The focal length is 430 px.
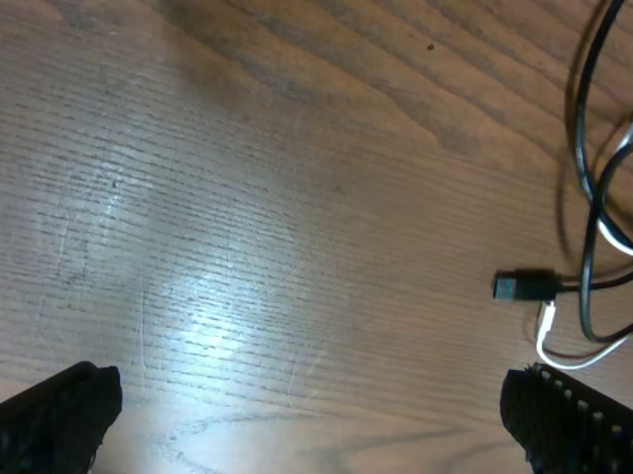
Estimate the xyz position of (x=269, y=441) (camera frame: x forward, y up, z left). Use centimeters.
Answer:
(27.4, -13.2, 3.0)

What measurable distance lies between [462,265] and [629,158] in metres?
0.10

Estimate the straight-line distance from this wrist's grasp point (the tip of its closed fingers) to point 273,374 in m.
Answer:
0.16

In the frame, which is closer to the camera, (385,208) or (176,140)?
(176,140)

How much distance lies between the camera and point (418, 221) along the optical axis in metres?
0.22

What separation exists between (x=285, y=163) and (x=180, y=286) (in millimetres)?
80

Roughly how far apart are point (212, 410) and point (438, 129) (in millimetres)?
200

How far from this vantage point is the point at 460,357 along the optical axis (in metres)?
0.27

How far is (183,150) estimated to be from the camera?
0.597 feet

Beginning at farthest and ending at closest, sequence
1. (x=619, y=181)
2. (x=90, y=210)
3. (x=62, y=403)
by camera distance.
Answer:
1. (x=619, y=181)
2. (x=90, y=210)
3. (x=62, y=403)

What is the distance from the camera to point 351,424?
282 mm

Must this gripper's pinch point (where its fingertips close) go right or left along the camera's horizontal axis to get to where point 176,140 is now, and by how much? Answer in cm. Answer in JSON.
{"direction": "left", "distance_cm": 5.8}

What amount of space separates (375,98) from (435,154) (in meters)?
0.04

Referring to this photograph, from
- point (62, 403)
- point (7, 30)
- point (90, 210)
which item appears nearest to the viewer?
point (62, 403)

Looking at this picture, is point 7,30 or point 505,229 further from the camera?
point 505,229

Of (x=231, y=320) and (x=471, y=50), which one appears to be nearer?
(x=471, y=50)

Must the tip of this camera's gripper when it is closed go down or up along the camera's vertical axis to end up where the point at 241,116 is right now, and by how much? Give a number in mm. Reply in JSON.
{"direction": "up", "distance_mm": 85}

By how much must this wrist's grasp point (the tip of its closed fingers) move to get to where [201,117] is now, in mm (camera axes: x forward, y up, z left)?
(82, 83, 47)

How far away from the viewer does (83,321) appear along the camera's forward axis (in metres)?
0.21

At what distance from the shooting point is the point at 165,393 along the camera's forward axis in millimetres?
240

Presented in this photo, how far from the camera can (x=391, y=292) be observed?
23.8 centimetres

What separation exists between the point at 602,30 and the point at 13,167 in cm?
25.9

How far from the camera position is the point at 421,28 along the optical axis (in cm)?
17.8

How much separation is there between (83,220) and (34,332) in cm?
6.7

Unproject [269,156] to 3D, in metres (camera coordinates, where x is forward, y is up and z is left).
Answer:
(0.190, 0.036, 0.021)

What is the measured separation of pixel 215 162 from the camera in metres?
0.19

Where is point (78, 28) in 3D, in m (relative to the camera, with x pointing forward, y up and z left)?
(0.155, 0.076, 0.087)
